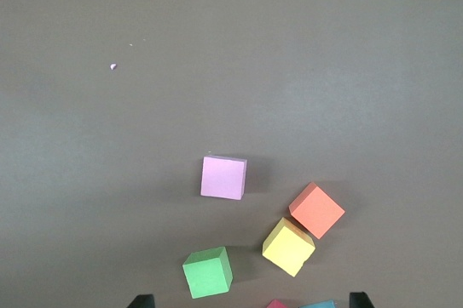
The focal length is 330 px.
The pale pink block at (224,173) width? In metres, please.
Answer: 0.064 metres
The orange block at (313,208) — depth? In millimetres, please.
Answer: 505 millimetres
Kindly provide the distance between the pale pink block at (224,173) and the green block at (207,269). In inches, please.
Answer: 6.0 inches
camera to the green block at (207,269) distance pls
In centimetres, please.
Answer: 51.5 centimetres
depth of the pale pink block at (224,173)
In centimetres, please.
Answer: 50.1 centimetres
